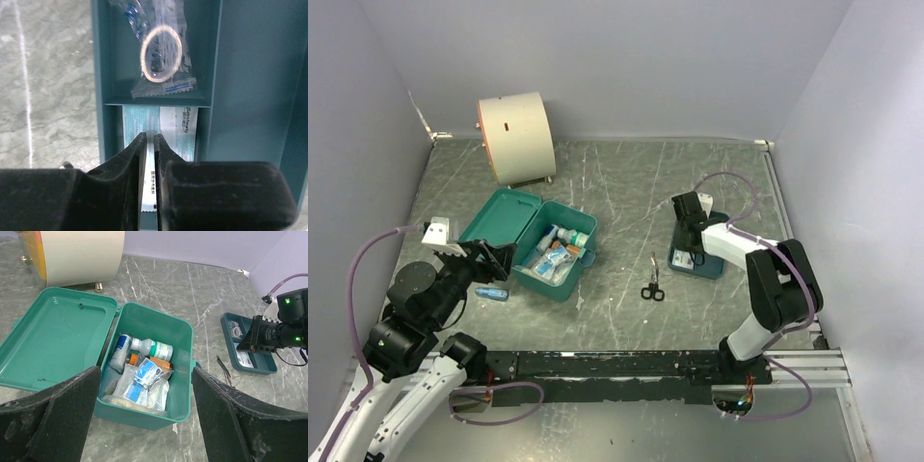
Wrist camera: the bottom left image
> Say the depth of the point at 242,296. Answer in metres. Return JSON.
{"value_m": 0.795}
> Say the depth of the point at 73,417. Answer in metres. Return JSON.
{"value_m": 0.101}
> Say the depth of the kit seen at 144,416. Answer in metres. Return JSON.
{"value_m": 0.294}
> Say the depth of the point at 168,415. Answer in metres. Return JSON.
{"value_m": 0.365}
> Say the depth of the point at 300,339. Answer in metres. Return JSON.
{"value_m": 0.399}
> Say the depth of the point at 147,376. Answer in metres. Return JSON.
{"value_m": 0.378}
